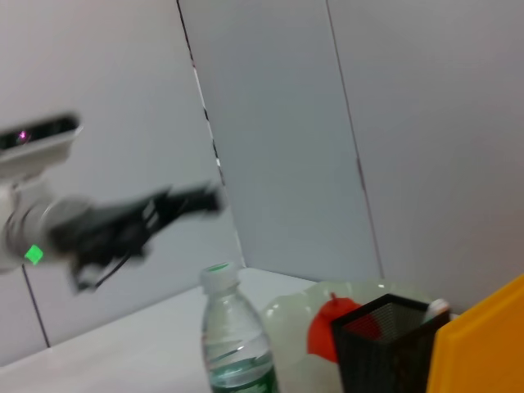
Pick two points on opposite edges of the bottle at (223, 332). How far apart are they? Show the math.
Real size ≈ 5.1 cm
Edge pixels: (202, 337), (261, 326)
Apparent size = √((261 − 202)² + (337 − 326)²) = 60 px
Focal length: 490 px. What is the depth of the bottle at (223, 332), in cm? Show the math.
Distance from the camera = focal length × real size ÷ apparent size = 490 × 5.1 ÷ 60 = 41.6 cm
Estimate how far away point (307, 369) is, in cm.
55.6
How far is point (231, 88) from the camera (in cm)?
91.8
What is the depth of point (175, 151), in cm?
98.7
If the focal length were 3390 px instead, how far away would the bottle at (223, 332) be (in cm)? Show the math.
Distance from the camera = focal length × real size ÷ apparent size = 3390 × 5.1 ÷ 60 = 288.1 cm
